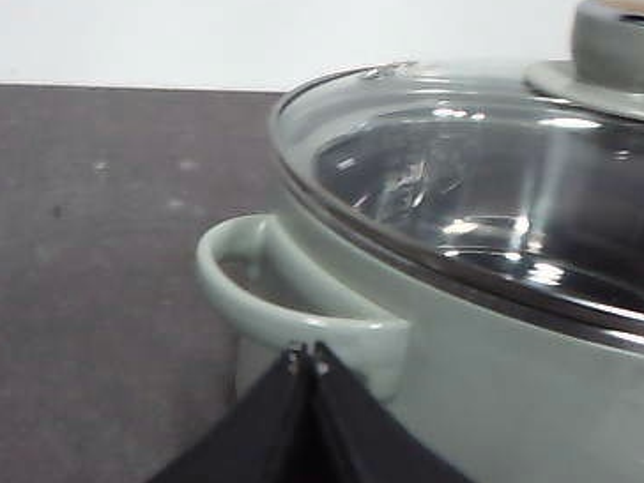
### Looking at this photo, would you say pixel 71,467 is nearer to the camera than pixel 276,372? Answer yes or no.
no

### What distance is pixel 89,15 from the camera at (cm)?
73.5 centimetres

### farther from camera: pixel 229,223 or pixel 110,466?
pixel 110,466

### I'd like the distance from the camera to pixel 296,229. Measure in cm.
25.9 centimetres

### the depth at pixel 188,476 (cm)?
8.8 centimetres

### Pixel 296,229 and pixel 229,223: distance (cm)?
2.5 centimetres

